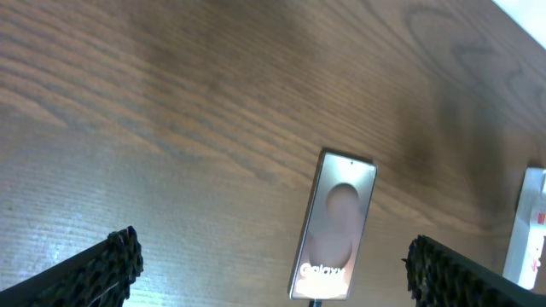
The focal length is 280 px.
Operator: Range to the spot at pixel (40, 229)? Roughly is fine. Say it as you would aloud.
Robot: two hundred six millimetres
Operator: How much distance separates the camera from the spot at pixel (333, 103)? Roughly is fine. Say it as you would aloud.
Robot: three hundred seven millimetres
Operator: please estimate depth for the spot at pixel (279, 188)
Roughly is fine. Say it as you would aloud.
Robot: two hundred eighty-seven millimetres
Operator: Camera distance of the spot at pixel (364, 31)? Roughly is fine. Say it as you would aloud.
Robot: three hundred eighteen millimetres
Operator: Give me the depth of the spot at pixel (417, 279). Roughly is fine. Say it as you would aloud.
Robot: ninety-three millimetres
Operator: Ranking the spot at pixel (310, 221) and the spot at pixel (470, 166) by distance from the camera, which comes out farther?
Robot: the spot at pixel (470, 166)
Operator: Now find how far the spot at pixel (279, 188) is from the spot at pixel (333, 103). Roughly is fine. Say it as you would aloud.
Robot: one hundred twelve millimetres
